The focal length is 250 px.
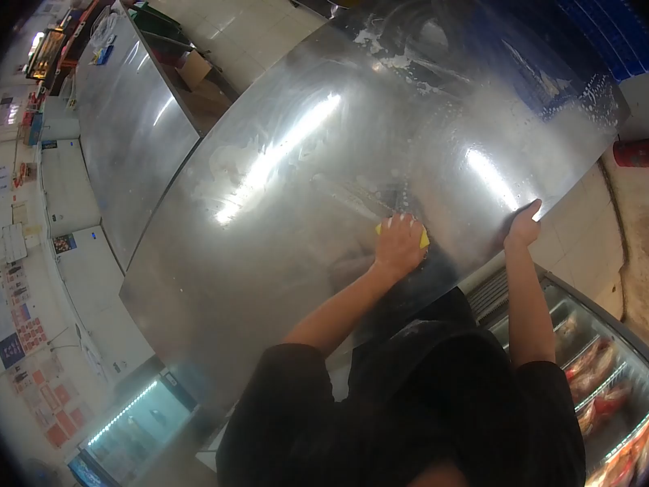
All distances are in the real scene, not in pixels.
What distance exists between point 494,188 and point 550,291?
86.7cm

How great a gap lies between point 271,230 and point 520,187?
559 millimetres

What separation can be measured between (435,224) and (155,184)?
0.79 metres

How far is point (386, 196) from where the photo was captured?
481 mm

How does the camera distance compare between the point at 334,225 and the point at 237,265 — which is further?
the point at 237,265

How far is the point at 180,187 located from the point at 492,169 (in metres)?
0.78

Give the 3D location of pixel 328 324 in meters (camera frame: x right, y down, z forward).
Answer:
(0.005, 0.126, 0.376)

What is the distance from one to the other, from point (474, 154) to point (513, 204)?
5.43 inches

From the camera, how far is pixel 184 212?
0.62 meters

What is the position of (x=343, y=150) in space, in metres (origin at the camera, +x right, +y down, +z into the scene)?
(0.037, -0.191, 0.485)

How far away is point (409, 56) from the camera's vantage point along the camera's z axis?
39.4 centimetres

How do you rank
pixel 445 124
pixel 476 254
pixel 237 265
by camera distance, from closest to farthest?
pixel 445 124
pixel 476 254
pixel 237 265

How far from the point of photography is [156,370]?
1744 millimetres

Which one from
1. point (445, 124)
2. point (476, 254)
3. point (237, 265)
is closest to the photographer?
point (445, 124)

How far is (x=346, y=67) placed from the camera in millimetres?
436

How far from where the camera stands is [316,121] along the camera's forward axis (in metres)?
0.50

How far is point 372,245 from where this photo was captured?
51.1 centimetres

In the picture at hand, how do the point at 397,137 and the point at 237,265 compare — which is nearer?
the point at 397,137

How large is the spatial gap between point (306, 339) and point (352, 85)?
494 millimetres

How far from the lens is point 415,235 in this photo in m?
0.43

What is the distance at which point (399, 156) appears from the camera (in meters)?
0.46

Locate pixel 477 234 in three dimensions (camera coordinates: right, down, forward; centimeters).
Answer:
(31.6, -2.0, 44.8)
